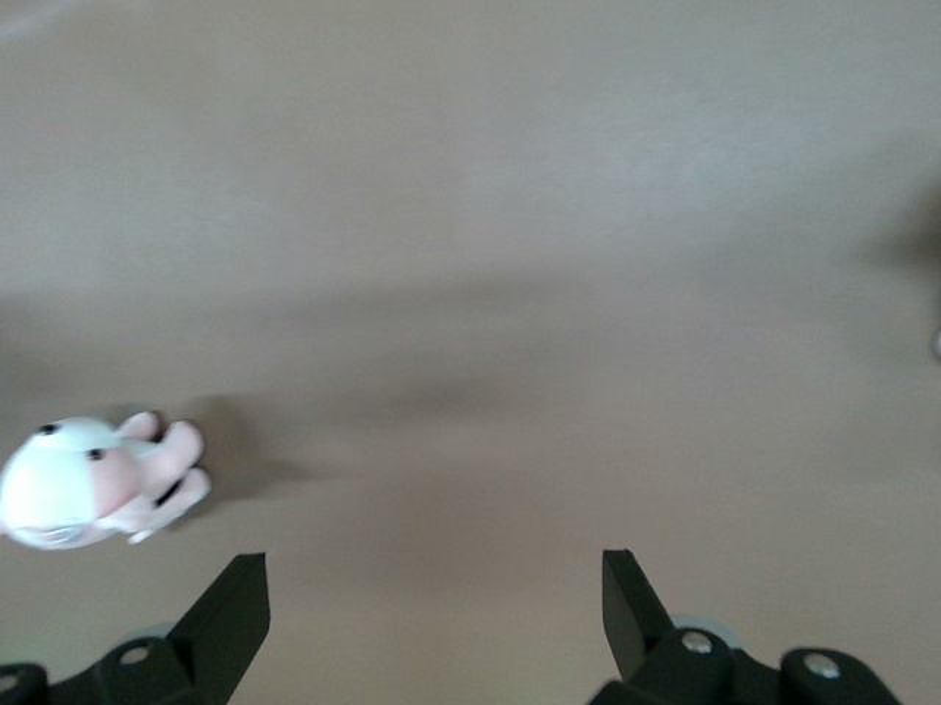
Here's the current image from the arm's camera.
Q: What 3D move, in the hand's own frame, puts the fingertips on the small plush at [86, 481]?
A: Left by 0.312 metres; down by 0.082 metres; forward by 0.305 metres
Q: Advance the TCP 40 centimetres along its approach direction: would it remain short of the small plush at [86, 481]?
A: No
